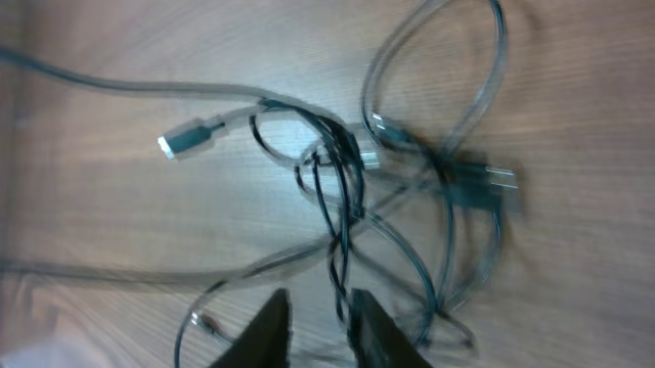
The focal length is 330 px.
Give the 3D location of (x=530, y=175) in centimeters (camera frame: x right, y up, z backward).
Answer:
(10.2, 0.4, -16.2)

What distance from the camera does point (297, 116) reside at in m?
0.251

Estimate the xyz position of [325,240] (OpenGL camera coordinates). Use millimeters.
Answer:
(1, -40, -230)

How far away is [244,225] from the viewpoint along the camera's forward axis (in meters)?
0.278

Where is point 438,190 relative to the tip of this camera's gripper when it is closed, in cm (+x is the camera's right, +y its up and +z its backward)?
(6.5, 3.1, -9.3)

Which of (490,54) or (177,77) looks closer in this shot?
(490,54)

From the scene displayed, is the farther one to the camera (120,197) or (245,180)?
(120,197)

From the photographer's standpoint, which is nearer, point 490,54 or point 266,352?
point 266,352

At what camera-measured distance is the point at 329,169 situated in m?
0.231

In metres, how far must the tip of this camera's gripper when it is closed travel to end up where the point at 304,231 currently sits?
0.147

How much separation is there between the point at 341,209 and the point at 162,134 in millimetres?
244

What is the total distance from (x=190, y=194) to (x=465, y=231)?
0.254 metres

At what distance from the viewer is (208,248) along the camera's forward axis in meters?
0.304

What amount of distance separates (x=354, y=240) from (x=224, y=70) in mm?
202

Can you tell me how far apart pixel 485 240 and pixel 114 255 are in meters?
0.427

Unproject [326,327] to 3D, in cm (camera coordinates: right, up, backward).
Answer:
(0.2, -9.8, -22.5)

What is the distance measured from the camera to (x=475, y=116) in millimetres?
179

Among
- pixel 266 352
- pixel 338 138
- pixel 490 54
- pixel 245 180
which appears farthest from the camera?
pixel 245 180

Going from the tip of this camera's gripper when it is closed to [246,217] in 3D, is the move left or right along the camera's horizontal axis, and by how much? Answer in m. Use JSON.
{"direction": "left", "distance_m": 0.065}

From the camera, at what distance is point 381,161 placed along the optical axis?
209 millimetres

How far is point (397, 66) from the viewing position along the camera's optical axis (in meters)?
0.206

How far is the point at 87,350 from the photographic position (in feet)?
1.457

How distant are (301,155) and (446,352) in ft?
0.510

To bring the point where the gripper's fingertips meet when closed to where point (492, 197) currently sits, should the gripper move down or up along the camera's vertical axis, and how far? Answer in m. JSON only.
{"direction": "up", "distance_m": 0.027}

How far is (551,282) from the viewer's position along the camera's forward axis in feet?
0.508

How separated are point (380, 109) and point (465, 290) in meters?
0.117

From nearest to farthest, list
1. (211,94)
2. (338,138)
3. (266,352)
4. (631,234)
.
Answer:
1. (266,352)
2. (631,234)
3. (338,138)
4. (211,94)
